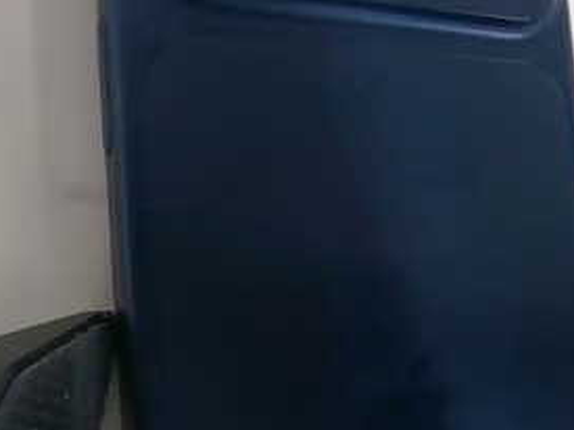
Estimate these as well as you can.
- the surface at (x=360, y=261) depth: 10.4 centimeters
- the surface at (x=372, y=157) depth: 10.7 centimeters
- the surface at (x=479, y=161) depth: 11.5 centimeters
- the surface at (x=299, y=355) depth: 9.9 centimeters
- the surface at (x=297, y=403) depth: 9.7 centimeters
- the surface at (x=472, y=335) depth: 11.0 centimeters
